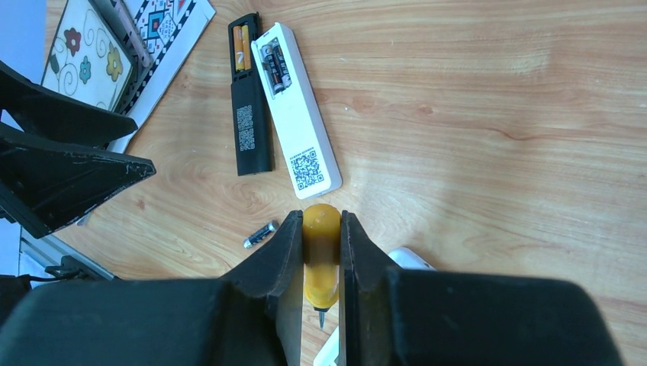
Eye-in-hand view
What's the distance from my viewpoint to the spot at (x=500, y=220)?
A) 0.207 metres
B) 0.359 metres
A

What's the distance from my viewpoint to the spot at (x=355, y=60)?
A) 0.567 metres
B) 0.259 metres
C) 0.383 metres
B

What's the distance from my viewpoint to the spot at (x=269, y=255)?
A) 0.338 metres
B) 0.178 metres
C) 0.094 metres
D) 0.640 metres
C

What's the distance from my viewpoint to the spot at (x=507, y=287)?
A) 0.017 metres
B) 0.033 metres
B

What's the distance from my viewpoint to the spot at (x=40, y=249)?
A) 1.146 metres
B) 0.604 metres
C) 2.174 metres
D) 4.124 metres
B

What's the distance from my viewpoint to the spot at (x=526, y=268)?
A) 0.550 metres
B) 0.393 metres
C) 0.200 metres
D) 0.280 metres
C

